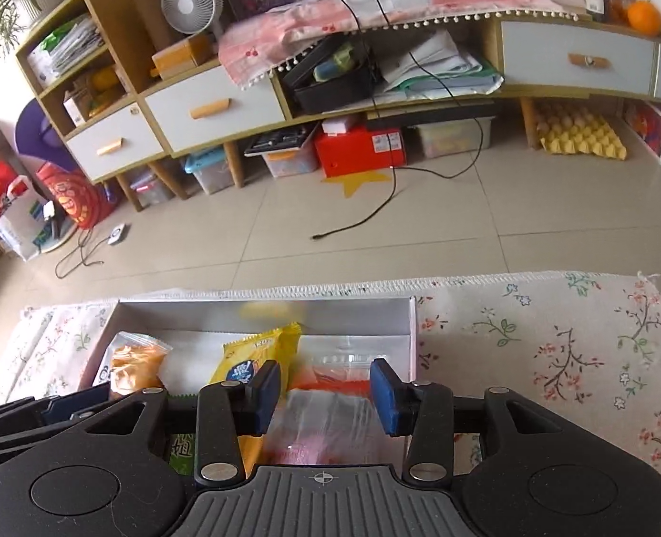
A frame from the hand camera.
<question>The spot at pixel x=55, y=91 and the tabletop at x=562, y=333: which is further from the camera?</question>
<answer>spot at pixel x=55, y=91</answer>
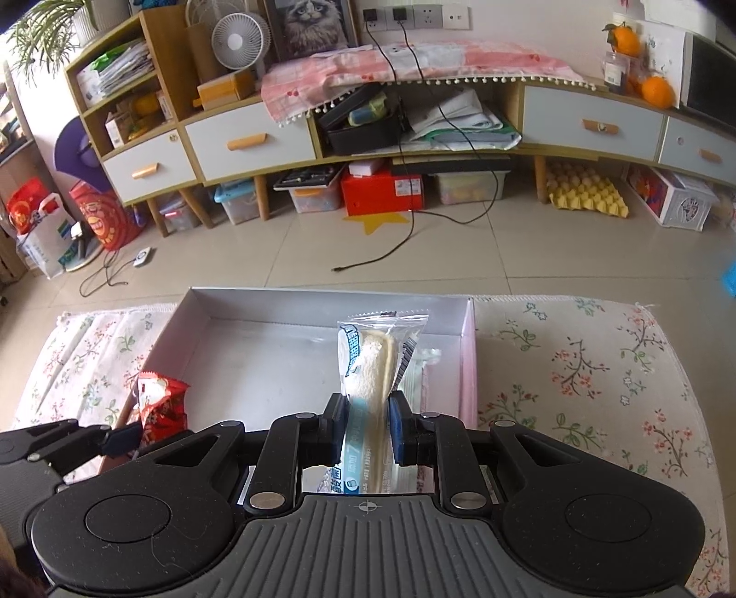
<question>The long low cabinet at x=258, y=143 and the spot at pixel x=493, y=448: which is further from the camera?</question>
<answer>long low cabinet at x=258, y=143</answer>
